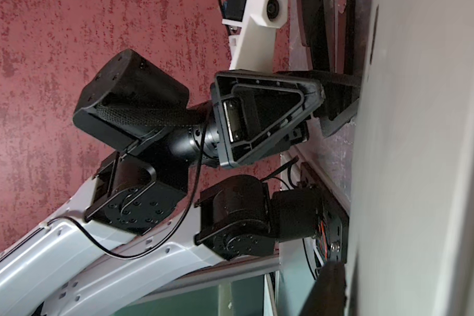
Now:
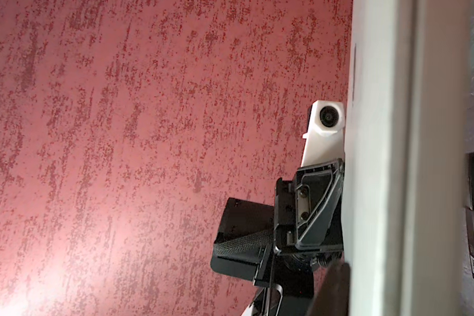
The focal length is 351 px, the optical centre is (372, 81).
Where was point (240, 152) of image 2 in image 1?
[61, 24]
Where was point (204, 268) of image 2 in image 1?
[44, 159]
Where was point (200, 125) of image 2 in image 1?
out of view
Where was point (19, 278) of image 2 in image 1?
out of view
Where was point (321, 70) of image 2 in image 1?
out of view
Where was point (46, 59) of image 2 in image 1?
out of view
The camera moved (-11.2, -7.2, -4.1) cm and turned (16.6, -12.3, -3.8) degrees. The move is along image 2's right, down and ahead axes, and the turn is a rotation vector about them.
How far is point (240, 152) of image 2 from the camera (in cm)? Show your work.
Match in image 1: (61, 24)
Lens distortion: small, but non-square pixels can throw off triangulation
Depth ≈ 74.9 cm
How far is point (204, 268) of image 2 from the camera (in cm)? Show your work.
Match in image 1: (44, 159)
Lens distortion: small, but non-square pixels can throw off triangulation
Depth ≈ 71.1 cm
